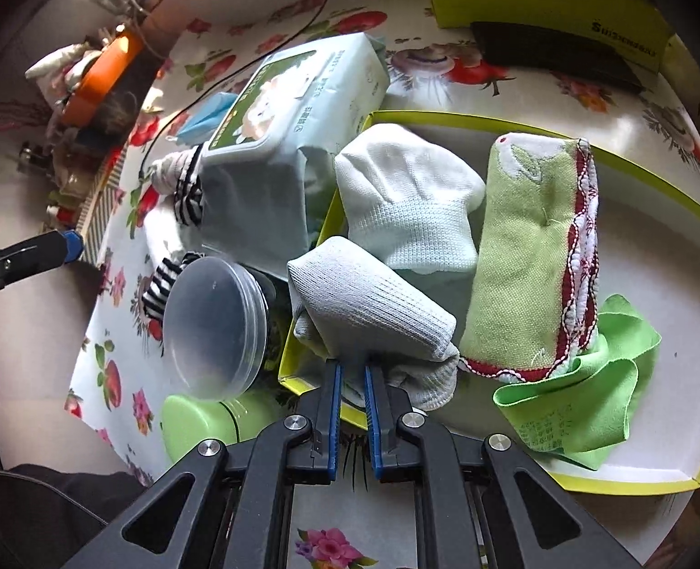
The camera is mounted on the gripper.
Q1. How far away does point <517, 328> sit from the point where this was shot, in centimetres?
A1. 8.9

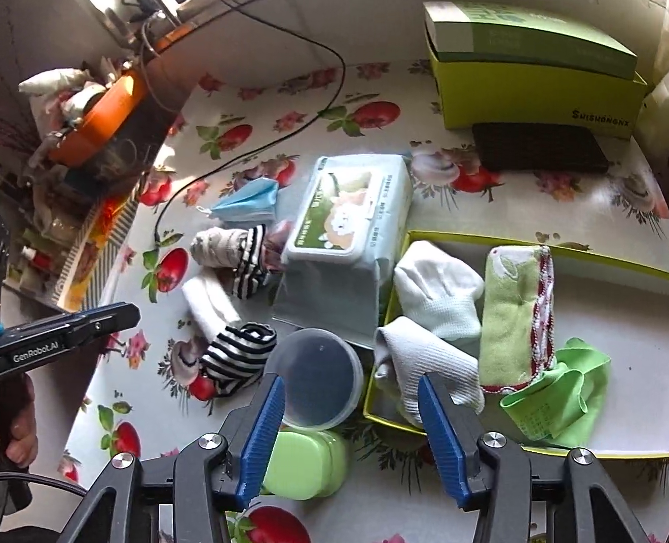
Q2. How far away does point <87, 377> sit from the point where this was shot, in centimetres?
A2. 37.2

